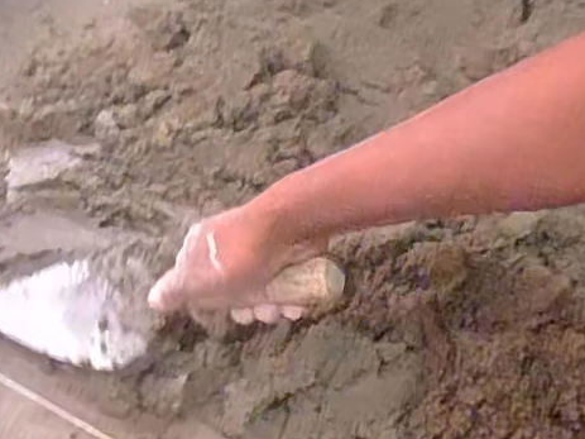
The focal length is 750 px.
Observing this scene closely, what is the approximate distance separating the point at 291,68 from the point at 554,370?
0.337 meters

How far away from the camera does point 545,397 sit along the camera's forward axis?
578 millimetres

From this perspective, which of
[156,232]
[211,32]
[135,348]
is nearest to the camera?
[135,348]

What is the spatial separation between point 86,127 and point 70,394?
22.5cm

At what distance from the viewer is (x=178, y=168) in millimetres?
645

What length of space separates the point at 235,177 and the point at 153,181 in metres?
0.070

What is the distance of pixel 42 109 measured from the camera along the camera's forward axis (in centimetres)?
65.6

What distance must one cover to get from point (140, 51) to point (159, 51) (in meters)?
0.018

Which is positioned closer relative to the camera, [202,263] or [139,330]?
[202,263]

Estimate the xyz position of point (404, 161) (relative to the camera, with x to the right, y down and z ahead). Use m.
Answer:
(0.062, -0.032, 0.416)

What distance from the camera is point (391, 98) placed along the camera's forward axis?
67.4 cm

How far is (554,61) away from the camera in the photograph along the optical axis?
36.4 centimetres

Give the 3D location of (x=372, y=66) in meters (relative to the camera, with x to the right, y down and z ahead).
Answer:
(0.073, -0.141, 0.690)

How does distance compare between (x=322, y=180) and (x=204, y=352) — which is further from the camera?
(x=204, y=352)

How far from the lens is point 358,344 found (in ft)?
1.939

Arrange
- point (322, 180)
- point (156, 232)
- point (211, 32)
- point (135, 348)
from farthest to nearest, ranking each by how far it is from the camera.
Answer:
point (211, 32), point (156, 232), point (135, 348), point (322, 180)

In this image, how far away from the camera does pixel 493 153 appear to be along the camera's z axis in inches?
15.20

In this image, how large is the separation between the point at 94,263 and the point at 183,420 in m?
0.147

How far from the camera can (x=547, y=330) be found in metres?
0.588

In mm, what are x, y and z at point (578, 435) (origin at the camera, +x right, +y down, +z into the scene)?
(219, 165, 571)

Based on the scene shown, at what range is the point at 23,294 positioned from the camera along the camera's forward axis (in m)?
0.612

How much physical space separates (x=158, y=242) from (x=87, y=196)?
7.3 cm
